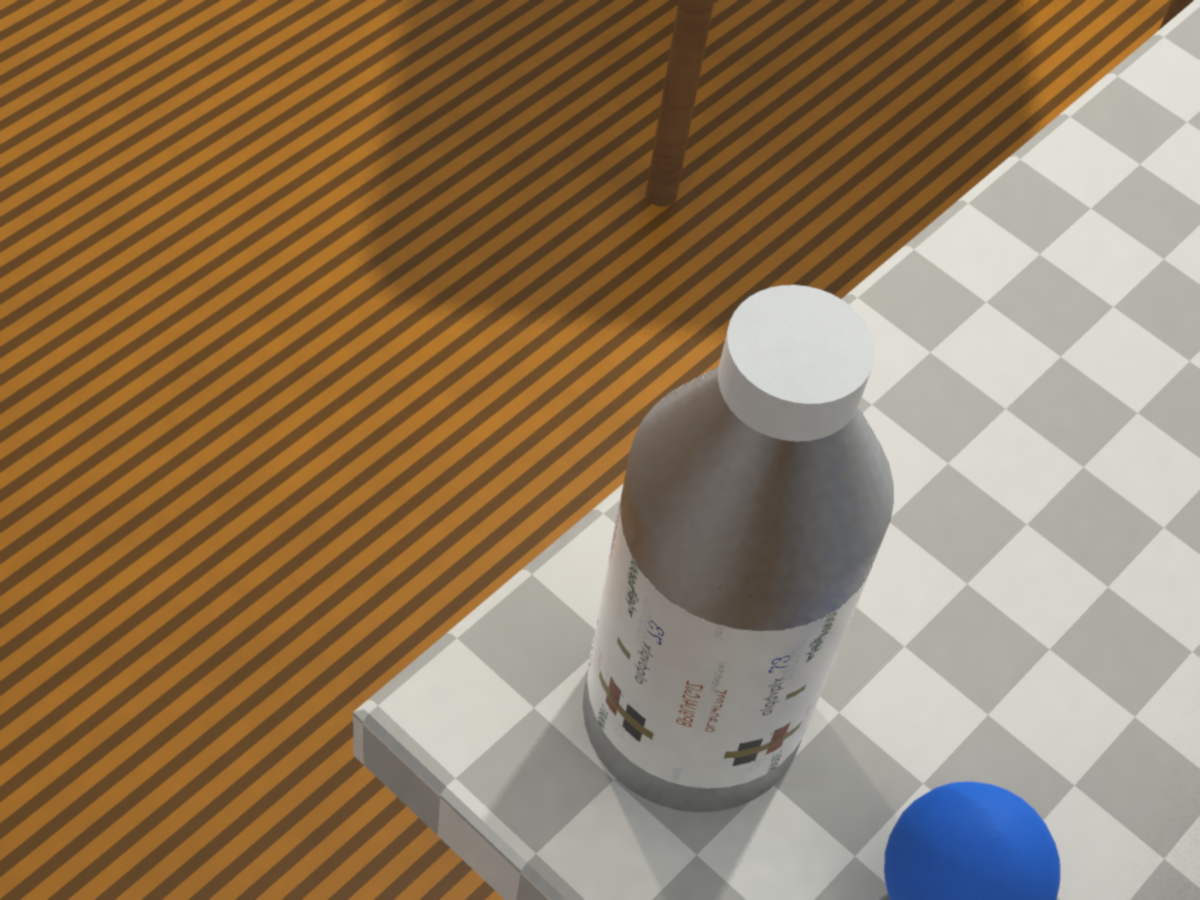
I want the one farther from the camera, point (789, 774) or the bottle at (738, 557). Point (789, 774)
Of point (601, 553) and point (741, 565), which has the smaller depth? Point (741, 565)
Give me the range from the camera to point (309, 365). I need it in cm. About 160.0 cm
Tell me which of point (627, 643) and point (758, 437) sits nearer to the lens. Point (758, 437)
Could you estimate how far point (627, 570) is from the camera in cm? About 44.6 cm
